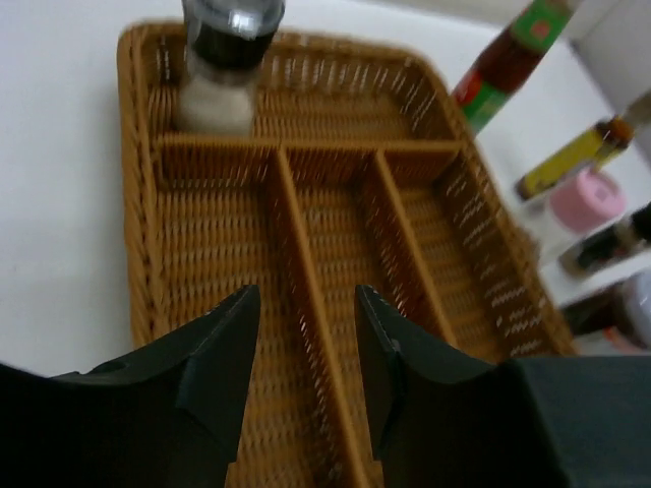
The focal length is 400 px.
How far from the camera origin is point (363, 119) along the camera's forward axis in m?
0.409

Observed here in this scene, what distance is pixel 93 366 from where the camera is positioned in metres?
0.246

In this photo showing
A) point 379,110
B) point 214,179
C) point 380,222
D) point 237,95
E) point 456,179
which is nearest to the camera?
point 237,95

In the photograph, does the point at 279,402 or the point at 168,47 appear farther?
the point at 168,47

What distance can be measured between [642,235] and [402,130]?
238mm

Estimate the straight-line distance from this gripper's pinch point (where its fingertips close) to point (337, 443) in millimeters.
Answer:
133

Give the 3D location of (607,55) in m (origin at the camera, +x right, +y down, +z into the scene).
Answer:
(0.501, -0.336, 0.679)

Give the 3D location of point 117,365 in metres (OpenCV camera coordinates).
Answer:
(-0.037, 0.022, 0.073)

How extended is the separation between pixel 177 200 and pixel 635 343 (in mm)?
367

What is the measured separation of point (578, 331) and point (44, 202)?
17.42 inches

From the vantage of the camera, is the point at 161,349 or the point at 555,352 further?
the point at 555,352

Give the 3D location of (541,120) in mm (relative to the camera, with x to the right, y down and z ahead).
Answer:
(305, -177, 536)

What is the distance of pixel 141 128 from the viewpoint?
264 millimetres

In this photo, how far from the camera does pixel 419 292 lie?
0.288 meters

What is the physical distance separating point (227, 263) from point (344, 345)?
106 millimetres

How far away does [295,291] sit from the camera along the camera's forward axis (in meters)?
0.281

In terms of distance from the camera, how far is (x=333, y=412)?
9.32 inches

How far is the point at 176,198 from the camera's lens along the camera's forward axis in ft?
0.998

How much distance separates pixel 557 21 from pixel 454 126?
0.112 meters

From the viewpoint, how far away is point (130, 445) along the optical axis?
0.058 meters

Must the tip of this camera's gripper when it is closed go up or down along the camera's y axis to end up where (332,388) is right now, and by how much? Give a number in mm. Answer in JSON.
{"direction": "down", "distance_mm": 66}

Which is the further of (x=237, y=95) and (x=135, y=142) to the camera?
(x=237, y=95)

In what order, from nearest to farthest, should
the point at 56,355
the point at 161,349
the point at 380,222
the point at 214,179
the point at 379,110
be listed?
the point at 161,349 → the point at 56,355 → the point at 214,179 → the point at 380,222 → the point at 379,110

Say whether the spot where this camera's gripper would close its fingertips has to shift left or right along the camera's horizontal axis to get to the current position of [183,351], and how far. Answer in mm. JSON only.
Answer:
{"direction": "left", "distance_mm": 24}

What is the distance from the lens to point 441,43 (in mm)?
548

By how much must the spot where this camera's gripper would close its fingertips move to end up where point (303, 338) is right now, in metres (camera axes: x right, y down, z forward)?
(-0.005, 0.045, 0.127)

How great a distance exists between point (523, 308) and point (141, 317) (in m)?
0.278
